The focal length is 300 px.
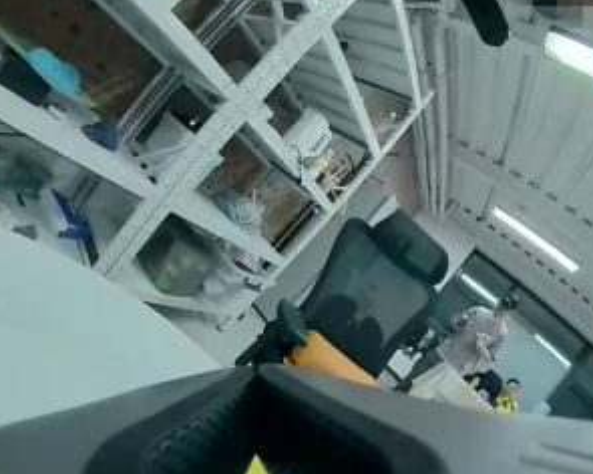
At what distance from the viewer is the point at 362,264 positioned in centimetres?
114.3

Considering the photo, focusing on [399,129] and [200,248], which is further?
[399,129]

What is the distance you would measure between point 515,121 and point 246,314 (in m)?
2.947

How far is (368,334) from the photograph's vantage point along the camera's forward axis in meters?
1.127

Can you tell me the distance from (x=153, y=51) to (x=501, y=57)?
99.18 inches

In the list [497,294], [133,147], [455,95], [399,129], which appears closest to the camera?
[133,147]

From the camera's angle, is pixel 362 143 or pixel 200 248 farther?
pixel 362 143

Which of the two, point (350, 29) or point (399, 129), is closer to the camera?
point (350, 29)

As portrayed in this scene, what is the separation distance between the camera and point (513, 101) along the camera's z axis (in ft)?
7.557

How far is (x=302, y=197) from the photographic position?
2592 millimetres

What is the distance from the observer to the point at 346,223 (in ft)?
3.747

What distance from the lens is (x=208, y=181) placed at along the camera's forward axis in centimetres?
182.3

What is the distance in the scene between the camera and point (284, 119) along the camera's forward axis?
6.317ft

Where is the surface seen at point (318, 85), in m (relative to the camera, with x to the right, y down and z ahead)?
(0.130, -0.767, 1.439)

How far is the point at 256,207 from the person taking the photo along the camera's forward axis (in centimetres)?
147.9

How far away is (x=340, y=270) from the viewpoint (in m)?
1.116

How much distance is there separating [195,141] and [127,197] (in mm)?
758

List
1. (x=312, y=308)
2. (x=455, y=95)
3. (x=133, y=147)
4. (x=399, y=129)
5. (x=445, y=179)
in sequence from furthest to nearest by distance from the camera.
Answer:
(x=445, y=179)
(x=455, y=95)
(x=399, y=129)
(x=133, y=147)
(x=312, y=308)

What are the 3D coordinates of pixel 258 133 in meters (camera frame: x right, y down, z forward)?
(-0.132, -0.375, 1.049)

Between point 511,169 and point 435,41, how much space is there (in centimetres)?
196.7

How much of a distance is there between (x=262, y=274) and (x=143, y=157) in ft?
3.432

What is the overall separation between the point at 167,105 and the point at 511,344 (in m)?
5.587

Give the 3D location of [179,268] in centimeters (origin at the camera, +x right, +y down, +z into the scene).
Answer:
(-49.1, 13.9, 122.3)
